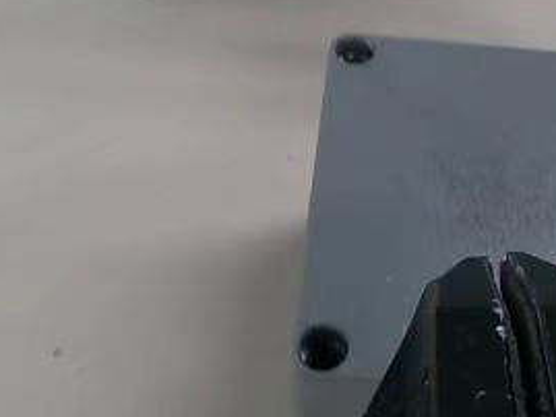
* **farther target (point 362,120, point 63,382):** Point 63,382
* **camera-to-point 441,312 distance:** 3.0 inches
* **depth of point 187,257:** 7.7 inches
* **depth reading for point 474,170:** 5.3 inches
